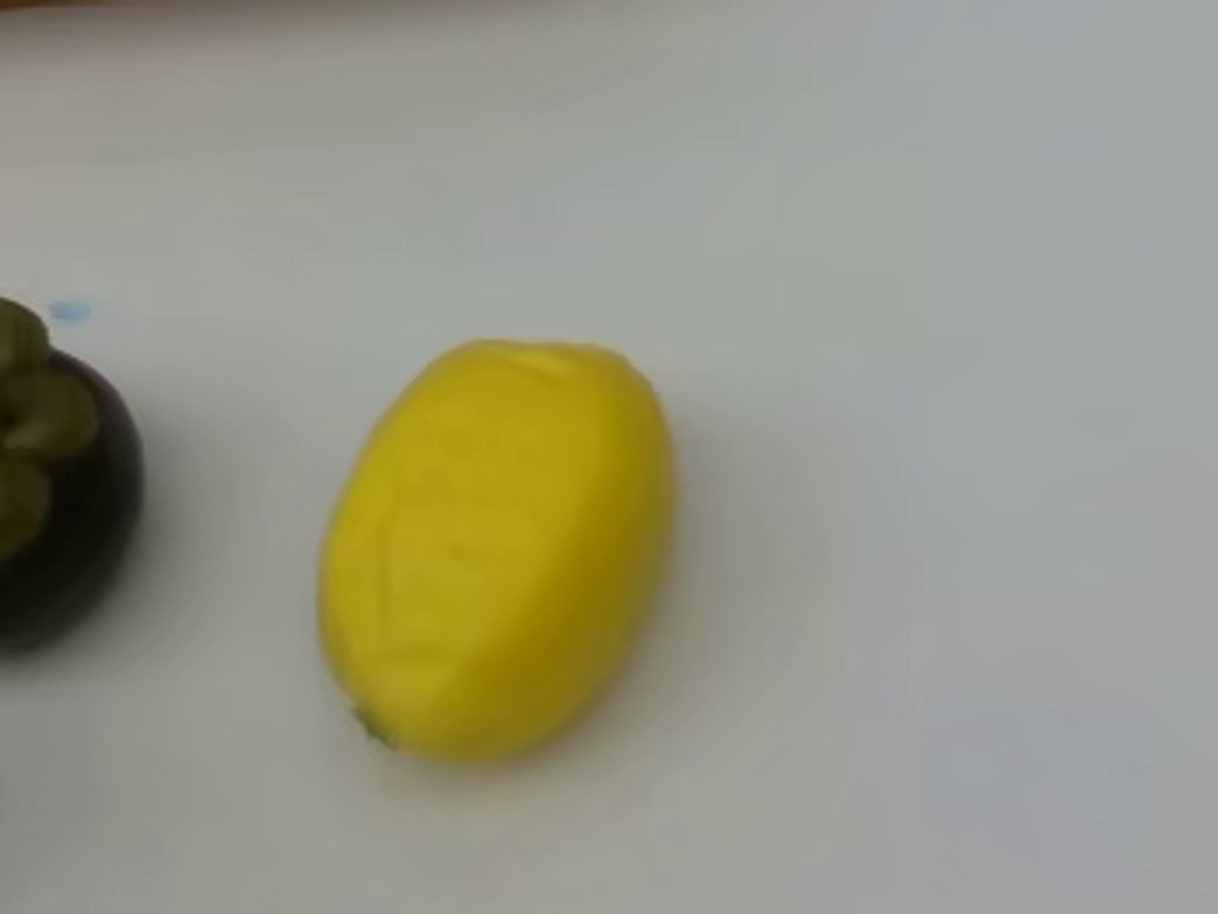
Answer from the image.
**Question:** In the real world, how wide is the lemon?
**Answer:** around 6.0 centimetres

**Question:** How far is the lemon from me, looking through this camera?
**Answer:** around 37.7 centimetres

